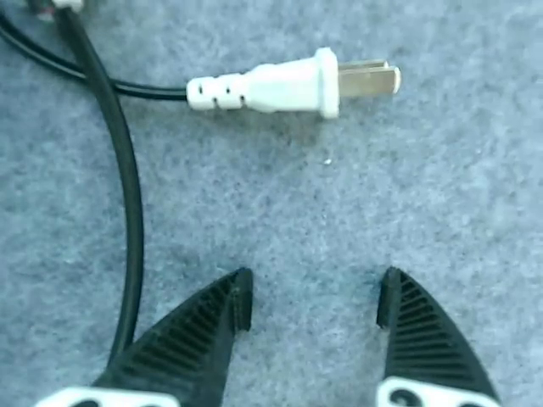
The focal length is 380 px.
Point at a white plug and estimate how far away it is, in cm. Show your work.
Location: (310, 84)
Edges: (221, 76), (398, 87)
Apparent span = √((398 - 221)² + (87 - 76)²) = 177 px
Actual span ≈ 5.3 cm
Distance = focal length · actual span / apparent span = 380 · 5.3 / 177 = 11.4 cm
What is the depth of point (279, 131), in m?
0.130
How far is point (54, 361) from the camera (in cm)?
13.6
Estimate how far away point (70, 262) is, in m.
0.132
